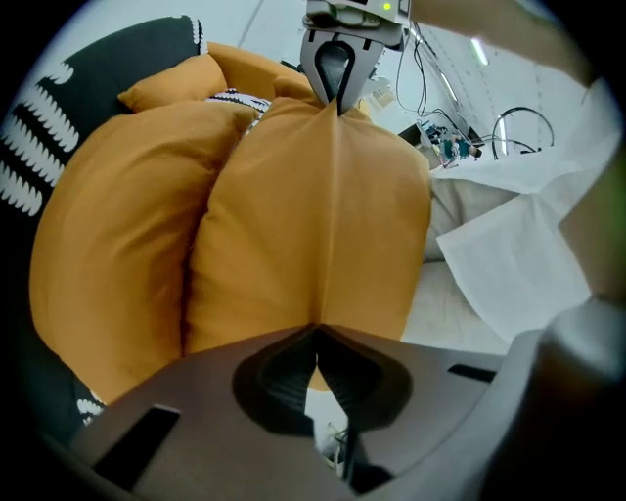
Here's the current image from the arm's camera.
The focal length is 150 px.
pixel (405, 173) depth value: 15 centimeters
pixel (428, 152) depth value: 167 centimeters
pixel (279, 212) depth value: 13 centimeters
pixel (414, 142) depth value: 186 centimeters
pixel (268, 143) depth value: 14 centimeters
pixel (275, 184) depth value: 13 centimeters
